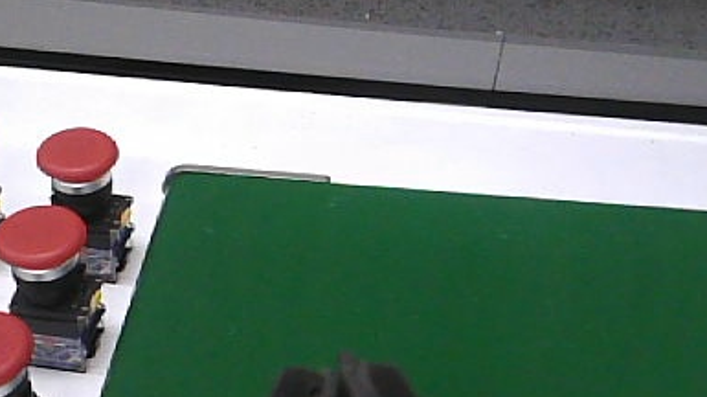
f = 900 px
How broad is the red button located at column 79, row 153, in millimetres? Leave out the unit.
38
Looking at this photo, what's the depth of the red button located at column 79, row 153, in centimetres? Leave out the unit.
43.1
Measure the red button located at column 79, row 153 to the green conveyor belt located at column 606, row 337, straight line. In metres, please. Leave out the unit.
0.253
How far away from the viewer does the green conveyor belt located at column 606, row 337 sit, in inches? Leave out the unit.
14.4
